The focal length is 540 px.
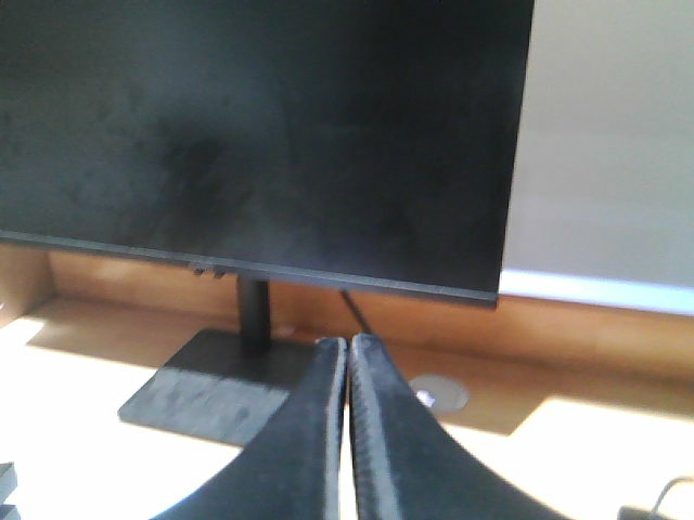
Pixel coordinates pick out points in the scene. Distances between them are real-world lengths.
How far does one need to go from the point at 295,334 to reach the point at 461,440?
257 millimetres

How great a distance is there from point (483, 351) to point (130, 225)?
424mm

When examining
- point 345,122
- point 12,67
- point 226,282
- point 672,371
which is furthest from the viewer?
point 226,282

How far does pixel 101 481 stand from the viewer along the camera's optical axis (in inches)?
18.13

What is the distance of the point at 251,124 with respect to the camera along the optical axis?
0.448 m

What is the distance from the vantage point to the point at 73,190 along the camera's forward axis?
1.695 feet

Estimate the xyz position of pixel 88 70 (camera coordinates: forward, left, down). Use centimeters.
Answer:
(47.2, 22.7, -15.1)

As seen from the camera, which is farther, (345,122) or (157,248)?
(157,248)

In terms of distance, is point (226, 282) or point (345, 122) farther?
point (226, 282)

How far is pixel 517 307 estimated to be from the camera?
24.53 inches

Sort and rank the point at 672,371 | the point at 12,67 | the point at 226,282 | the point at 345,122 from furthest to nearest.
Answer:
the point at 226,282 > the point at 672,371 > the point at 12,67 > the point at 345,122

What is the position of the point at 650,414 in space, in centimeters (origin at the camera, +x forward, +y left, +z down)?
(55.8, -31.2, 17.8)

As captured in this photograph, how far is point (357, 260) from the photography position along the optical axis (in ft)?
1.506

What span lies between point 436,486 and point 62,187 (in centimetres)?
54.3

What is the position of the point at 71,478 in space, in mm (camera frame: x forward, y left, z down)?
(466, 239, 204)

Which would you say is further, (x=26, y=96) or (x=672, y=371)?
(x=672, y=371)

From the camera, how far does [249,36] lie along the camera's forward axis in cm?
42.5

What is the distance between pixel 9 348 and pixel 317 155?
1.617ft

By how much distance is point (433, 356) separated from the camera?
2.138 feet

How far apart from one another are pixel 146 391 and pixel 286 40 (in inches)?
15.34

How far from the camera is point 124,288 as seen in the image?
762 mm

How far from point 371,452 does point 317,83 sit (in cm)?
38.1

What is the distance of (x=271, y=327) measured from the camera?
2.329ft
